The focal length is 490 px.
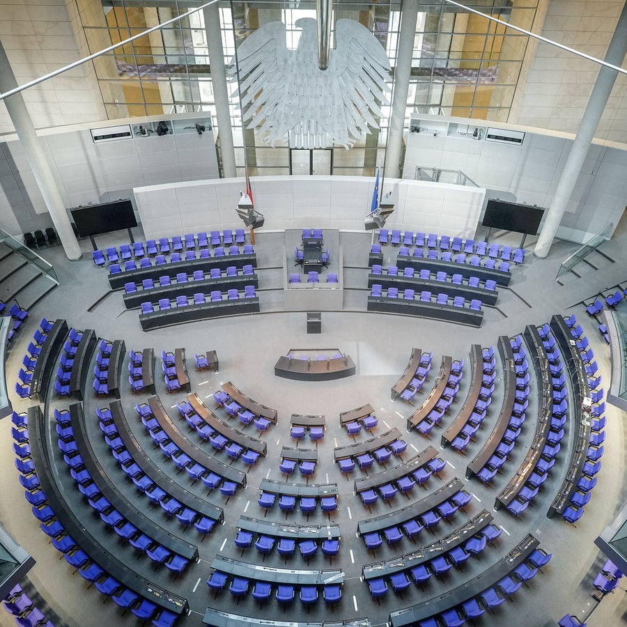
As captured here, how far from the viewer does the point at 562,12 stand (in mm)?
19703

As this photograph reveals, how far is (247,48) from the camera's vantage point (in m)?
10.4

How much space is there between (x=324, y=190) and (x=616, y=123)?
43.1ft

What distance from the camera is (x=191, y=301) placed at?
747 inches

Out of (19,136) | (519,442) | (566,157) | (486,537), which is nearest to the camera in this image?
(486,537)

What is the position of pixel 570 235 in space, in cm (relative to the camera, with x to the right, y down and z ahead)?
(1152, -351, 2172)

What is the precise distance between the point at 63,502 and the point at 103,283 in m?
9.72

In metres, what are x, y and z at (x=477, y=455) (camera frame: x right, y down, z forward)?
(4.56, 3.96, 13.48)

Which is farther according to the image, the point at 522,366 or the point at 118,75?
the point at 118,75

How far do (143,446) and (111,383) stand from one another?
7.95 feet

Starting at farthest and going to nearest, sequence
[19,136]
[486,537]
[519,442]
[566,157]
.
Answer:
[566,157], [19,136], [519,442], [486,537]

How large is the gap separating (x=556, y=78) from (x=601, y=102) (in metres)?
5.20

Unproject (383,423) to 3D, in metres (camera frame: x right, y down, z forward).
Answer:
(2.13, 3.36, 14.77)

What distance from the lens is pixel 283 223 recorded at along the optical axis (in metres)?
22.0

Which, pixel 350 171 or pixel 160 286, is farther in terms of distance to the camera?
pixel 350 171

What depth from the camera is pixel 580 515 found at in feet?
39.1

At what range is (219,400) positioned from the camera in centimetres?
1491

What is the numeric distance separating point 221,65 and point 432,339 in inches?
537

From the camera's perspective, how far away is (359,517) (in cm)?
1251

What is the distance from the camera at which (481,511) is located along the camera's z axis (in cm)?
1239

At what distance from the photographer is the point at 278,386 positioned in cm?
1590

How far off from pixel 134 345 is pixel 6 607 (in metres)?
8.68

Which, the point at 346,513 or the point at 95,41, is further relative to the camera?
the point at 95,41
